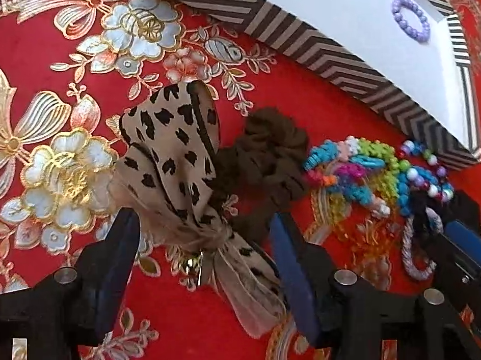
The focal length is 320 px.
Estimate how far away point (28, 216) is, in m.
0.138
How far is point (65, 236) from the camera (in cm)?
14.1
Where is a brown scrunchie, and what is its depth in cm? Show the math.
Pixel: (265, 160)
Edge pixels: (230, 146), (292, 200)
Apparent size = sqrt((292 - 230)^2 + (200 - 146)^2) = 82 px
Actual size ≈ 4.4 cm
Depth = focal length * actual size / apparent size = 320 * 4.4 / 82 = 17.2 cm
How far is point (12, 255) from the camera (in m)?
0.130
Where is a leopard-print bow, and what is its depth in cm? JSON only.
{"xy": [166, 169], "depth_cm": 13.1}
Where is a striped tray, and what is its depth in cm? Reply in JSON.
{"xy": [239, 8], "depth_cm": 18.1}
